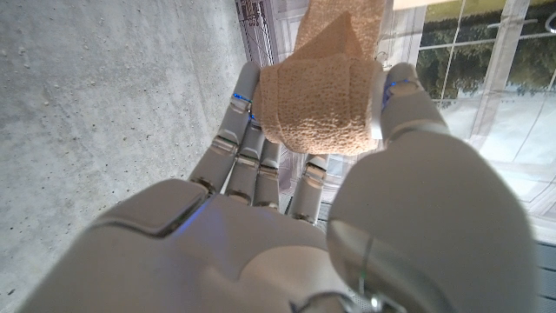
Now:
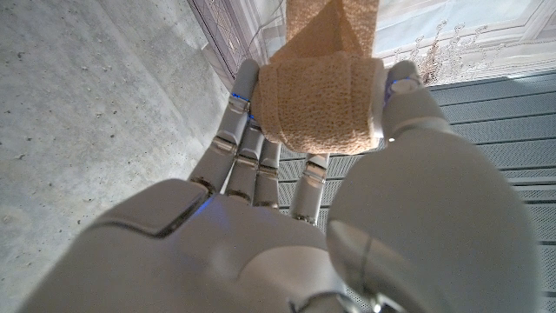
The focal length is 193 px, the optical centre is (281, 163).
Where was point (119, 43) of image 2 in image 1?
[203, 128]
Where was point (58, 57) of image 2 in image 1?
[166, 137]
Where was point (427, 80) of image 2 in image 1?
hidden
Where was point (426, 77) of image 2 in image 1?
hidden
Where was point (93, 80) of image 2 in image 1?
[178, 152]
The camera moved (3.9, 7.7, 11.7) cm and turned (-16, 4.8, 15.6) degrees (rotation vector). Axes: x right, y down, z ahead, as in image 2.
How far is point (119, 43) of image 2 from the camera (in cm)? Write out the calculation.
Match in image 1: (203, 128)
Lens distortion: small, but non-square pixels can throw off triangulation
Estimated depth: about 50.5 cm
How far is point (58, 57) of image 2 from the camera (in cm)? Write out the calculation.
Match in image 1: (166, 137)
Lens distortion: small, but non-square pixels can throw off triangulation
Estimated depth: about 38.7 cm
